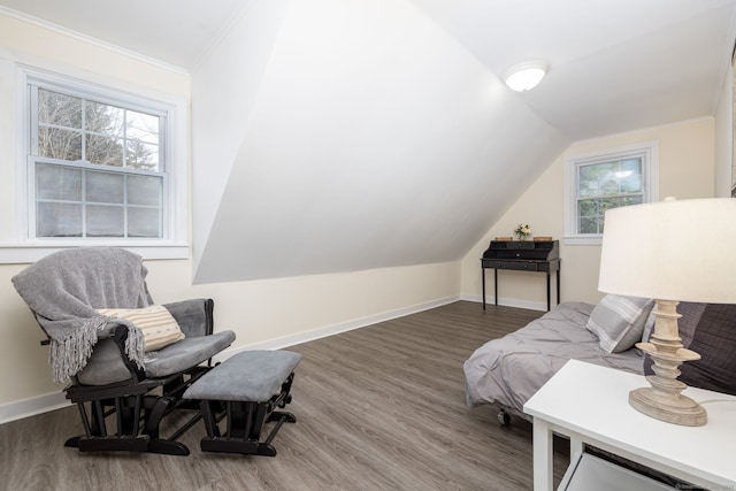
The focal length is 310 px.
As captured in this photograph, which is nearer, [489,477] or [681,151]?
[489,477]

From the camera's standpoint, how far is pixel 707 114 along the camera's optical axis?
11.5 ft

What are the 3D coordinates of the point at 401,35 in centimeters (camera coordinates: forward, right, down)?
(200, 22, -136)

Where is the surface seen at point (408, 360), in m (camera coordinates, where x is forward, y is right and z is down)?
(2.83, 0.37, 1.05)

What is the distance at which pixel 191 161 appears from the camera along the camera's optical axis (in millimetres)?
2553

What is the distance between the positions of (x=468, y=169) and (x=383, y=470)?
3.04m

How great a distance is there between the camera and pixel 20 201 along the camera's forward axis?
192 centimetres

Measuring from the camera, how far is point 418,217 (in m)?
3.75

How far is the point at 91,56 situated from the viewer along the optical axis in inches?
83.6

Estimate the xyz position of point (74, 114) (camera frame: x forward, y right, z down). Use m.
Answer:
(2.15, -2.04, -0.91)

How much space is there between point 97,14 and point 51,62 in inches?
18.0

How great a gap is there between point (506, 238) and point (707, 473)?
180 inches

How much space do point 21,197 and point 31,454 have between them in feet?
4.86

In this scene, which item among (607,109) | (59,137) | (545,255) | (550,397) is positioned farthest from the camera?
(545,255)

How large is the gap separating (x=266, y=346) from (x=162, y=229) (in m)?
1.42

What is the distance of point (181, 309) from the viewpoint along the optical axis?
214 cm

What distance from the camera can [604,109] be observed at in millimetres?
3328

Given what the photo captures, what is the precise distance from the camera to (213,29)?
202 cm

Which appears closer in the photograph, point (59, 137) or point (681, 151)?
point (59, 137)

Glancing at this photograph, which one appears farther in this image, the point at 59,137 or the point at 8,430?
the point at 59,137

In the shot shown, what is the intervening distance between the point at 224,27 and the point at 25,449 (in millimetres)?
2641

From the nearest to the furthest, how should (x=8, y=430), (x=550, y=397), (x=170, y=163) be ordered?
(x=550, y=397) → (x=8, y=430) → (x=170, y=163)

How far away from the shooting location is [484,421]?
1855 millimetres
